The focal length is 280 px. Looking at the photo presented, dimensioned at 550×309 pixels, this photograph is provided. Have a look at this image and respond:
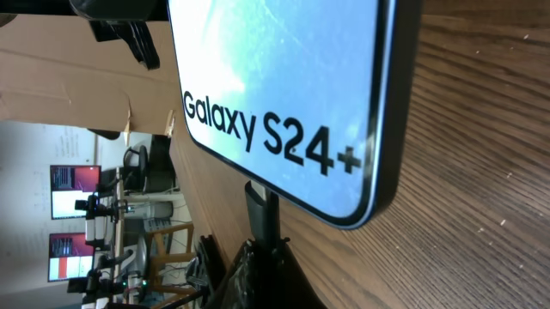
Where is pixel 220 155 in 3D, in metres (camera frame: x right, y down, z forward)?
(-0.014, 0.001, 0.077)

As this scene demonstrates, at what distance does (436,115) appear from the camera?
6.41 inches

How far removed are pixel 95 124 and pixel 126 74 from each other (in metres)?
0.14

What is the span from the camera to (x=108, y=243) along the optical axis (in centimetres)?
207.5

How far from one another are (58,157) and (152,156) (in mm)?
1091

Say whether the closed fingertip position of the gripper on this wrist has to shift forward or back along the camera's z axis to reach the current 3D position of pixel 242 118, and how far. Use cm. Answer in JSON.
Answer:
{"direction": "back", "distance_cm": 3.2}

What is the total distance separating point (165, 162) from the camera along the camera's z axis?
10.807 feet

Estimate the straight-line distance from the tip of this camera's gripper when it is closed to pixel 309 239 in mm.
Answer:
167

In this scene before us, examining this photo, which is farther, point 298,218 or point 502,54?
point 298,218

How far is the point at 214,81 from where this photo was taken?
6.9cm

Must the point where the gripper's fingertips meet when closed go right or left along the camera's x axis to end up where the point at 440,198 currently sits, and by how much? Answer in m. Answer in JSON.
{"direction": "right", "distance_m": 0.096}

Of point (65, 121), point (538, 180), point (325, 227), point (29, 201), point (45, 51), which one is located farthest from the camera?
point (29, 201)

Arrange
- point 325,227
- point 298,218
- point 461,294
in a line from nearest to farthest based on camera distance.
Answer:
point 461,294 → point 325,227 → point 298,218

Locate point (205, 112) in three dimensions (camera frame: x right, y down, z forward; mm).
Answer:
(-18, -11, 77)

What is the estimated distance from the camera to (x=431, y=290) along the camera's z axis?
6.28 inches

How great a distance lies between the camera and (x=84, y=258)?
240.3cm

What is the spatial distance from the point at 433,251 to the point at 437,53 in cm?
11.6

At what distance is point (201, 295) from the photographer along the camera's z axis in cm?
38.8

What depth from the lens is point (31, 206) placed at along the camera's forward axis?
3.08 metres

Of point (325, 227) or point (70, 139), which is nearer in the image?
point (325, 227)

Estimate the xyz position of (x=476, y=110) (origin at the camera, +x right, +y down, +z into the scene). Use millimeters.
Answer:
(107, -23, 145)

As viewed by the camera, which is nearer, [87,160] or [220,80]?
[220,80]

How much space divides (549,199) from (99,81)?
0.77 metres

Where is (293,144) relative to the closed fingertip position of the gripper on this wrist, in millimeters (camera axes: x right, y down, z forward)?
(4, -36, -43)

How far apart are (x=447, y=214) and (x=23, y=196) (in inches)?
160.57

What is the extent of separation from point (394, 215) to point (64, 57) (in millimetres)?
722

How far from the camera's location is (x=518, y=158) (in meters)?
0.13
